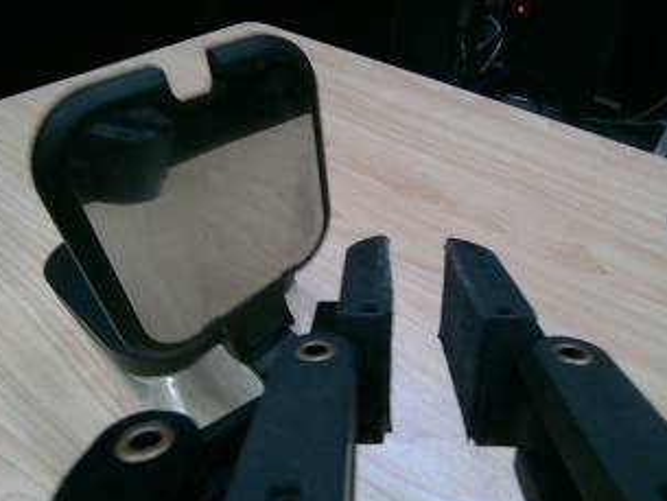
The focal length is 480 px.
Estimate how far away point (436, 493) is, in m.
0.202
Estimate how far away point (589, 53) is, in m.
1.403
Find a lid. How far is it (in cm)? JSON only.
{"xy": [191, 208], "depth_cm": 12.1}
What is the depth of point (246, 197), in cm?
13.3
